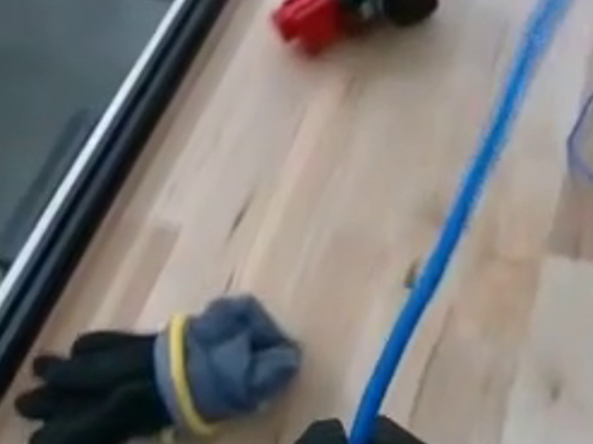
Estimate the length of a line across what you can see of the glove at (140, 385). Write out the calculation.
True span ≈ 13.8 cm
Opposite edges: (38, 421), (285, 336)
Apparent span = √((285 − 38)² + (421 − 336)²) = 261 px
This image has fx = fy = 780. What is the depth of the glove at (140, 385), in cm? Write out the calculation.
Distance from the camera = focal length × true span / apparent span = 780 × 13.8 / 261 = 41.2 cm
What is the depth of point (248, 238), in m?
0.484
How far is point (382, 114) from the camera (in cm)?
52.3
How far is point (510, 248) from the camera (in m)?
0.456
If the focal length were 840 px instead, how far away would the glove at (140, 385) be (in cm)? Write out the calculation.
Distance from the camera = focal length × true span / apparent span = 840 × 13.8 / 261 = 44.4 cm
